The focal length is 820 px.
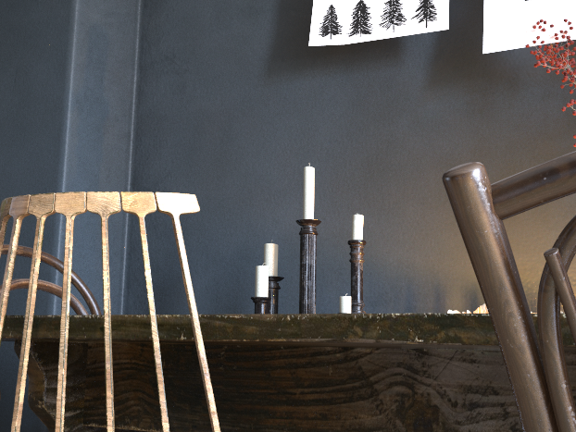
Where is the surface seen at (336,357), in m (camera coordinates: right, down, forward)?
(0.07, 0.19, 1.12)

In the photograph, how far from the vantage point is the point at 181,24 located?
267 centimetres

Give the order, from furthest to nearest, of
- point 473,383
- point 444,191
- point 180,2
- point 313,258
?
point 180,2
point 444,191
point 313,258
point 473,383

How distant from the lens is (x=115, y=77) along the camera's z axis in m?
2.64

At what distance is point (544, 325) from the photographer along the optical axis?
21.5 inches

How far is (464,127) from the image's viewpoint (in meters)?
2.14

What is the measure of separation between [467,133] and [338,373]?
3.85ft

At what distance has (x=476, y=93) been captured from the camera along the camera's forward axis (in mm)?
2144

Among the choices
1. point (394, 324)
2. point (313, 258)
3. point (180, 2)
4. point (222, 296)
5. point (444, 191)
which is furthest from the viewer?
point (180, 2)

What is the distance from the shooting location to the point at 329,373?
3.69 feet

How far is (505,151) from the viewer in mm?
2082

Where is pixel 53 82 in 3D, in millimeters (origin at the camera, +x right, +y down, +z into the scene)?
(-724, -411, 2492)

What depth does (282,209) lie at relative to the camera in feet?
7.77

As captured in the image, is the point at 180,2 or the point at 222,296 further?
the point at 180,2

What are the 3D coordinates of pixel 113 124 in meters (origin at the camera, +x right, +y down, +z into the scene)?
(-0.56, -0.30, 2.62)

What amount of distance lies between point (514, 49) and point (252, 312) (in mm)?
1009

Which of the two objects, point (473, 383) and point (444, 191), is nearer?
point (473, 383)

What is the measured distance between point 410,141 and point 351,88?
0.81ft

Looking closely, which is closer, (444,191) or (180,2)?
(444,191)

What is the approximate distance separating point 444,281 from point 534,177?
160 centimetres

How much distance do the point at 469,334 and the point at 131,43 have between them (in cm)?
217

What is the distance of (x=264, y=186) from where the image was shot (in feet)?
7.92

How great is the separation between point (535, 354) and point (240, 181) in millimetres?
1933
